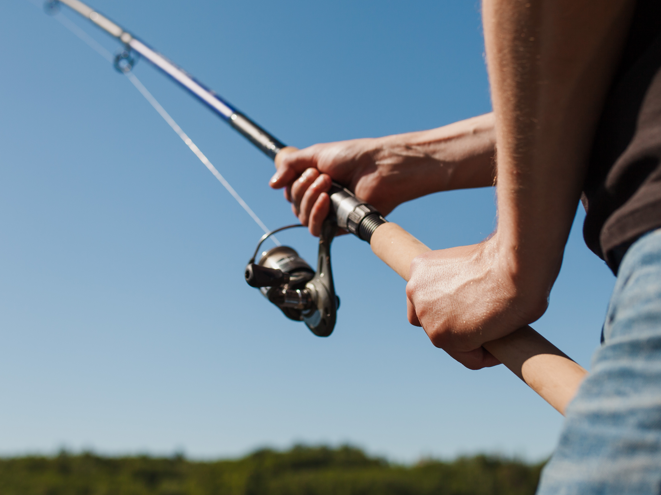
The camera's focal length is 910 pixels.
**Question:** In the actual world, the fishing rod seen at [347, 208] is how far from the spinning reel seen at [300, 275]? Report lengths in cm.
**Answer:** 13.1

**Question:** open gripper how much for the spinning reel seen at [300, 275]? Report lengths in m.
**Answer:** 0.116

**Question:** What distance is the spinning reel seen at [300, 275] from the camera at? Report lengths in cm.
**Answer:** 107.8

